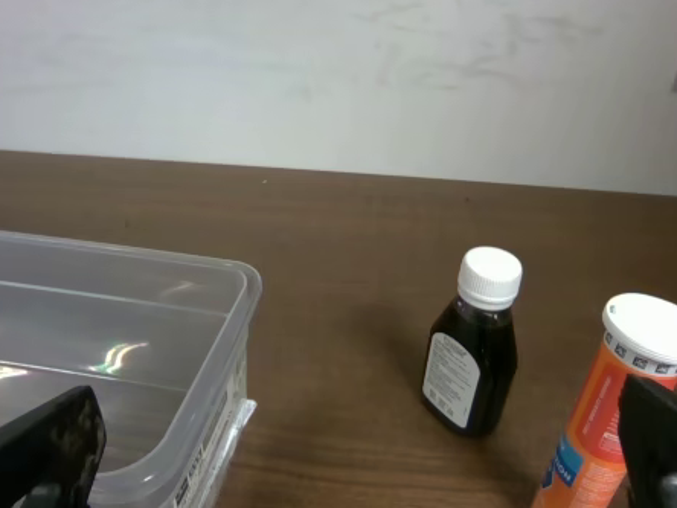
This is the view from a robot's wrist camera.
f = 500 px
how far forward along the approach axis is the container located at x=227, y=347 relative to the finger tips
Reply in plain English.
Something like 10.2 cm.
Does the ray from the fingers go within 5 cm of the container located at x=227, y=347? Return a boolean.
False
